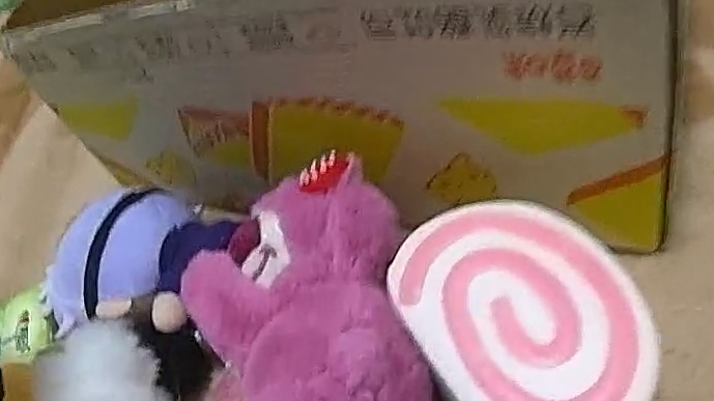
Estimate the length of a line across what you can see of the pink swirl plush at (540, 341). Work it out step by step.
Physical span ≈ 5.2 cm
Edge pixels: (451, 400), (632, 282)
Apparent span = √((632 − 451)² + (400 − 282)²) = 216 px
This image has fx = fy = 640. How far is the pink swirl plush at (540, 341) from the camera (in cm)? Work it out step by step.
Depth = focal length × physical span / apparent span = 640 × 5.2 / 216 = 15.4 cm
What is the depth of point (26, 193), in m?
0.315
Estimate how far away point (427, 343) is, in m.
0.154
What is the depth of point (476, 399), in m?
0.145
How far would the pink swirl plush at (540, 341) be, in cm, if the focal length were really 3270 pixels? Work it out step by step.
Depth = focal length × physical span / apparent span = 3270 × 5.2 / 216 = 78.7 cm
